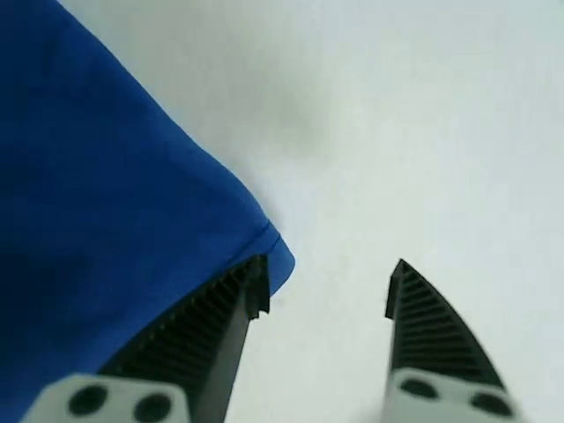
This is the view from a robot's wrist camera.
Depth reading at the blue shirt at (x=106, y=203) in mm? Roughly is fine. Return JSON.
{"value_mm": 152}
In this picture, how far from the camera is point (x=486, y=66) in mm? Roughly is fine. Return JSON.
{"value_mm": 198}
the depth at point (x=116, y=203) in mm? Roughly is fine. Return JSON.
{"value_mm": 153}
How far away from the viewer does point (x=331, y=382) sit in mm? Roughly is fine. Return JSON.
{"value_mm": 188}
